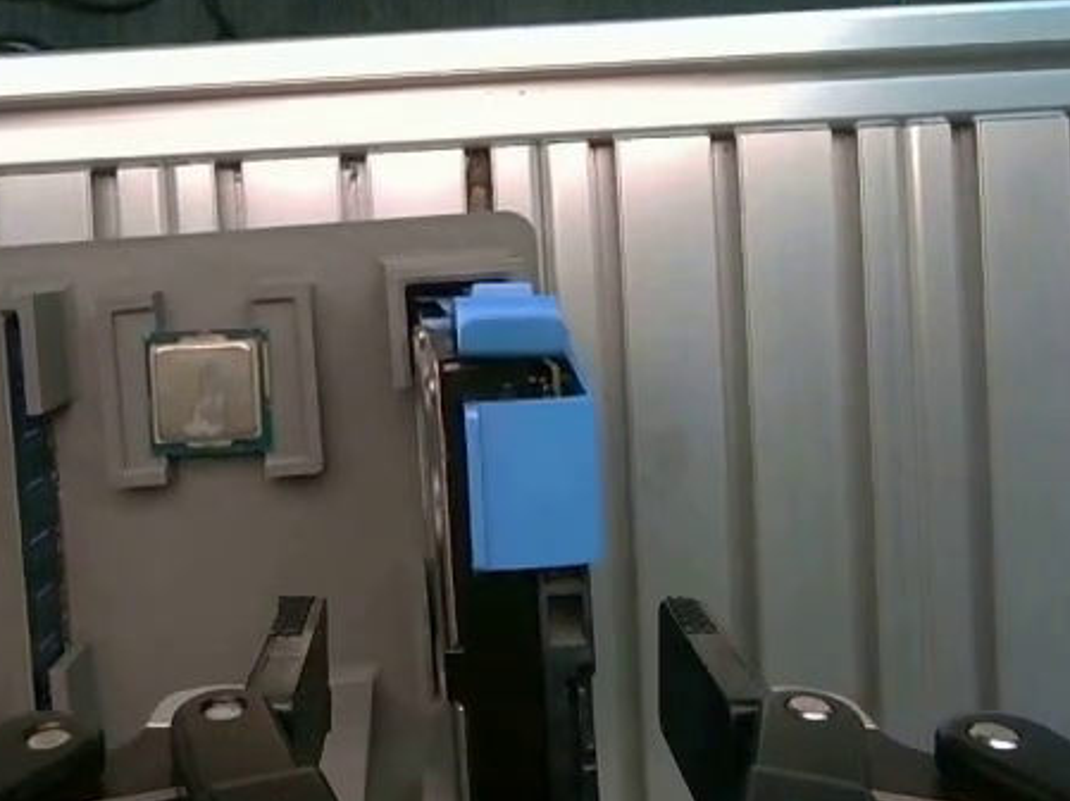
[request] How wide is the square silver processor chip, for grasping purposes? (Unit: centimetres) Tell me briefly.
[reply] Around 3.6 centimetres across.
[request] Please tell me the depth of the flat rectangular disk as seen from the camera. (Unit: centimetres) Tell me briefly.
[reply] Roughly 14.3 centimetres.
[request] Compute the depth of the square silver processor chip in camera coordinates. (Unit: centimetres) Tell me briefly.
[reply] I'd estimate 28.1 centimetres.
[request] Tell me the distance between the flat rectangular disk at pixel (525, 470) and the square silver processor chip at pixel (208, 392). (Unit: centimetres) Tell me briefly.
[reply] About 16.0 centimetres, straight-line.
